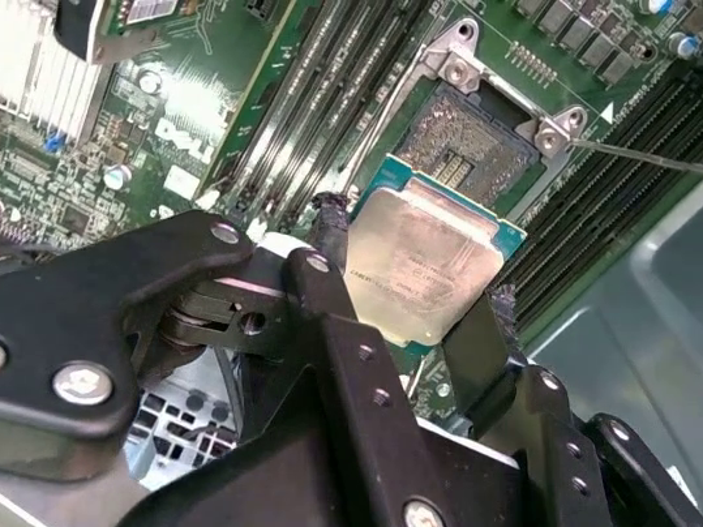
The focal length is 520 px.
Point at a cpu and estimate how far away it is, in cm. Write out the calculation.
Location: (424, 268)
Opposite edges: (351, 223), (475, 298)
Size in pixels = √((475 − 351)² + (298 − 223)²) = 145 px
Actual size ≈ 4.2 cm
Distance = focal length × actual size ÷ size in pixels = 520 × 4.2 ÷ 145 = 15.1 cm
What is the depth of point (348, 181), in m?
0.222
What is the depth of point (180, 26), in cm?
19.3
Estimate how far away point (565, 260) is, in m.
0.238
